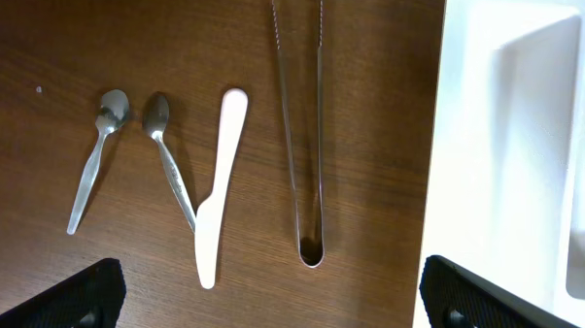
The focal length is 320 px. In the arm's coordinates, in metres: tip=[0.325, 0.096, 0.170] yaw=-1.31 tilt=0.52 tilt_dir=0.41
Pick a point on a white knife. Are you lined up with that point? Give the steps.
White knife: at (218, 181)
Going straight down, the gripper lands at: (291, 213)
Offset right in the image ≈ -0.064 m
Offset up in the image ≈ 0.027 m
Image right, in the arm's axes = (cos(yaw), sin(yaw)) = (cos(-1.31), sin(-1.31)) = (0.258, -0.966)
Image up, in the arm's axes = (-sin(yaw), cos(yaw)) = (0.966, 0.258)
Move = offset right × image right + offset up × image up = -0.064 × (0.258, -0.966) + 0.027 × (0.966, 0.258) = (0.010, 0.069) m
Goal = tip + move = (0.325, 0.096) + (0.010, 0.069) = (0.335, 0.165) m
Length of the move = √(0.010² + 0.069²) = 0.070 m
Lined up (within 0.02 m)? 0.070 ≥ 0.02, so no
